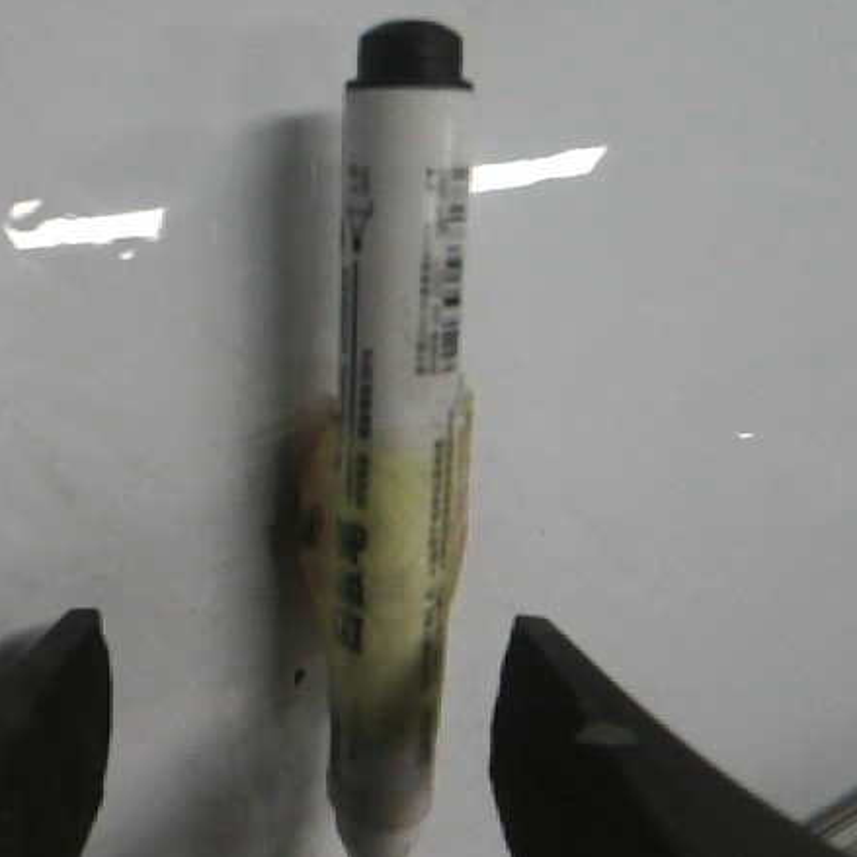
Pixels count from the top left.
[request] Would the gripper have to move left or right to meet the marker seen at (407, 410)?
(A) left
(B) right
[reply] (B)
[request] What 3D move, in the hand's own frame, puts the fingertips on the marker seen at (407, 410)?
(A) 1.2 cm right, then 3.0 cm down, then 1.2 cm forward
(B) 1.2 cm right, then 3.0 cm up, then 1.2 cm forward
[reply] (B)
